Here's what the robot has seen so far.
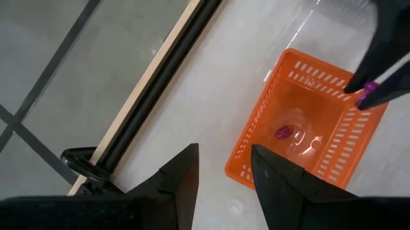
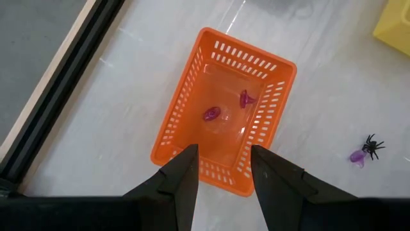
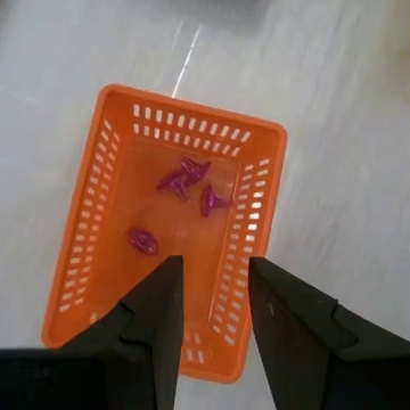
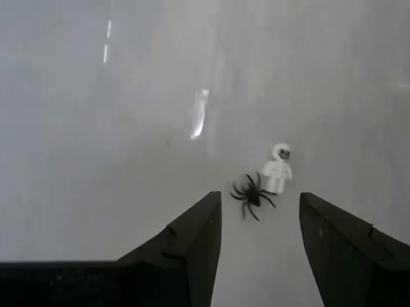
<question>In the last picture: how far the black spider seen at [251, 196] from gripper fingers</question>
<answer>roughly 88 mm</answer>
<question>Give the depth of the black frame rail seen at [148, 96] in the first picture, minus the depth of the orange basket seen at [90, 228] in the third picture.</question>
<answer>59 mm</answer>
